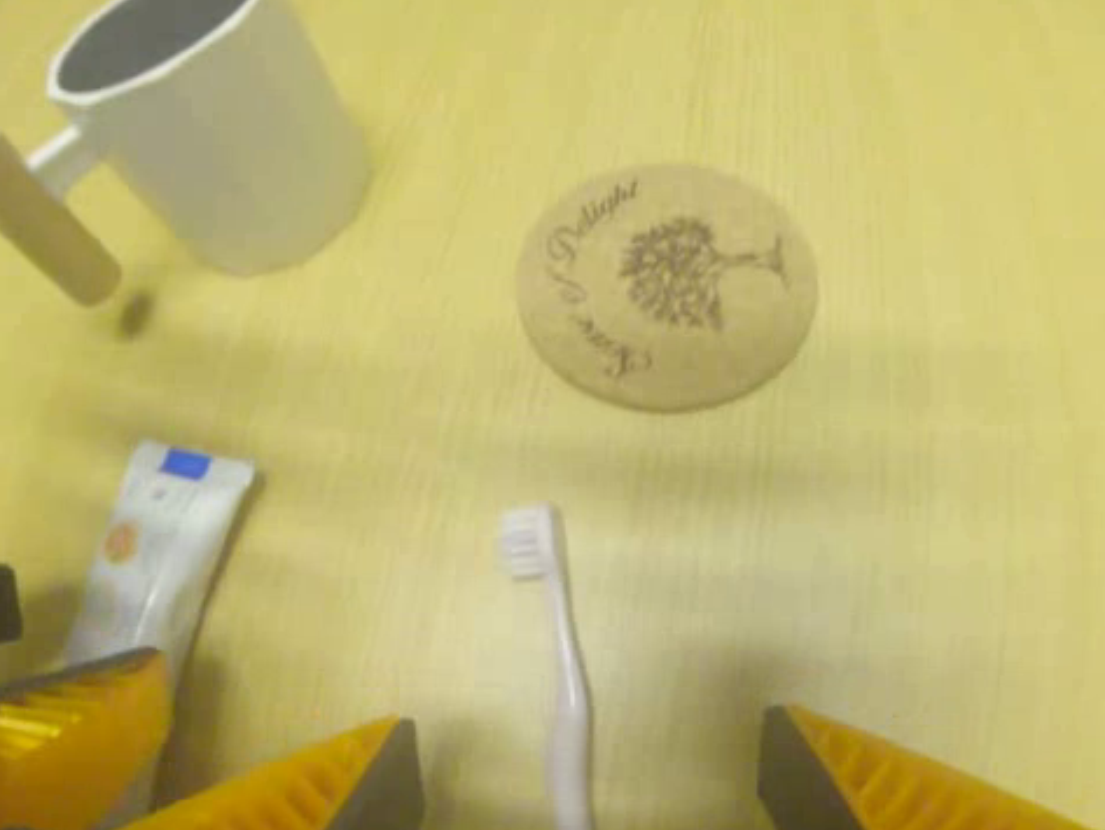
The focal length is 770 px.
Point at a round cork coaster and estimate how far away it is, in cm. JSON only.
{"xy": [664, 272], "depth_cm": 25.2}
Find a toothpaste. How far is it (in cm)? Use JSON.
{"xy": [185, 489], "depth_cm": 23.5}
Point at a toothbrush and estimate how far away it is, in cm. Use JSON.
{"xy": [529, 524], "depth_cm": 22.4}
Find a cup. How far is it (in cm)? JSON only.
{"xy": [185, 80], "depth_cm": 17.8}
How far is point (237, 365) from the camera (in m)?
0.27
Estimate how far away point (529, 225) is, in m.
0.27
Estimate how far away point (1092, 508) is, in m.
0.20
